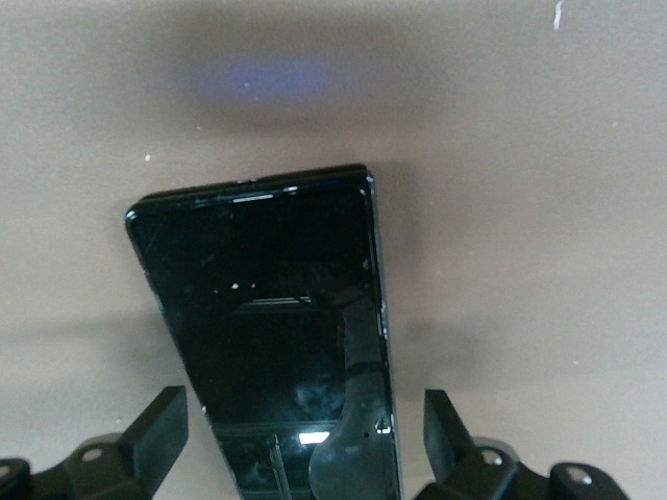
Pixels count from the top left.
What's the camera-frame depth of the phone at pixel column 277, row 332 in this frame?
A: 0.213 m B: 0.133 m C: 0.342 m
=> B
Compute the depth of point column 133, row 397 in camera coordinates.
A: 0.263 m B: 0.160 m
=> B
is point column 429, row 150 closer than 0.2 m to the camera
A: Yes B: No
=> A
